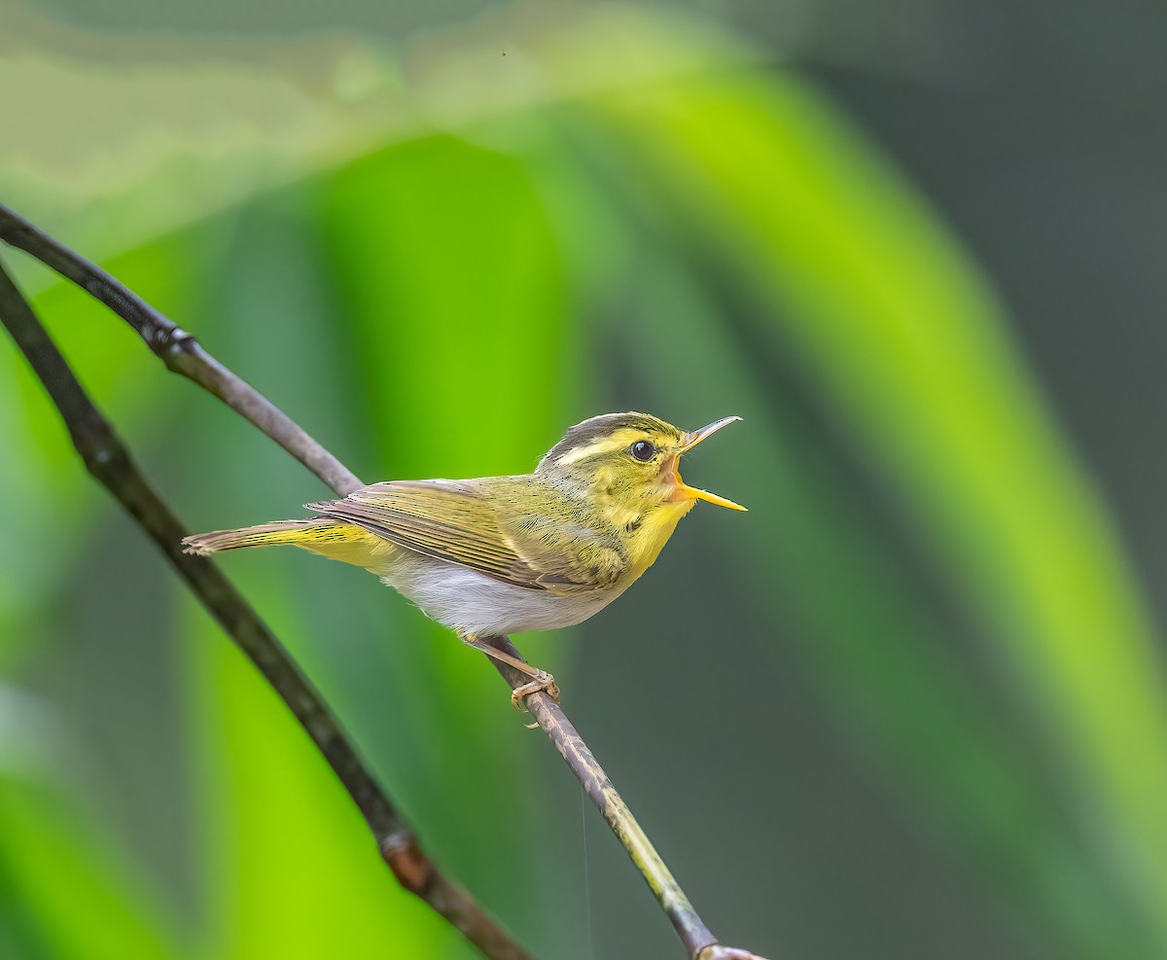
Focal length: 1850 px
**Question:** Looking at the picture, what's the actual width of the bird located at [509, 533]? I need it in cm. Roughly is fine.
**Answer:** 4

**Question:** Estimate the actual length of the bird located at [509, 533]. I need it in cm. Roughly is fine.
**Answer:** 10

**Question:** What's the range from the camera to the bird located at [509, 533]? I need it in cm. Roughly is fine.
**Answer:** 35

